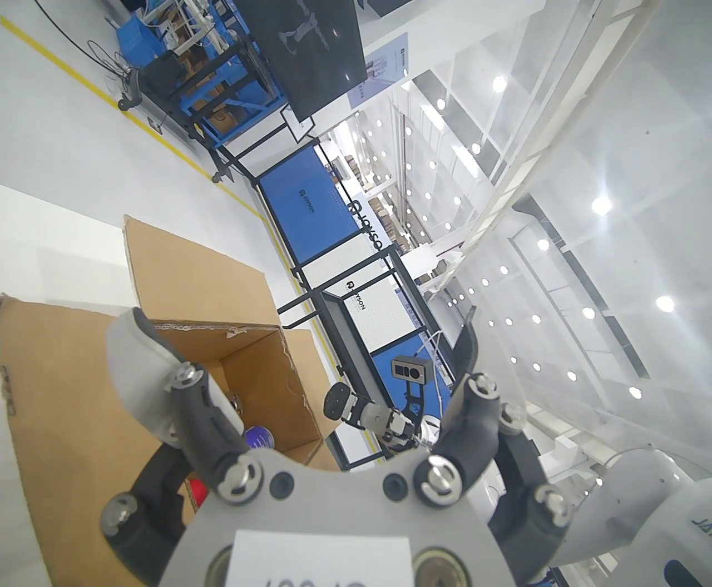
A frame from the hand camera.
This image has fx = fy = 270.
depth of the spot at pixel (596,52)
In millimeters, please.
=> About 2780 mm
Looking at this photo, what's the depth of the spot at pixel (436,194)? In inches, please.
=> About 223.0 in
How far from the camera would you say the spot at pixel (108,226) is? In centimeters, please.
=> About 45.2 cm
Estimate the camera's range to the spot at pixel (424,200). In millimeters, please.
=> About 5882 mm
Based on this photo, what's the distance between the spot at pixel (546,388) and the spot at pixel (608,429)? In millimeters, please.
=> About 1332 mm
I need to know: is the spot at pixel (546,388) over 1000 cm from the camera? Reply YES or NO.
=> NO
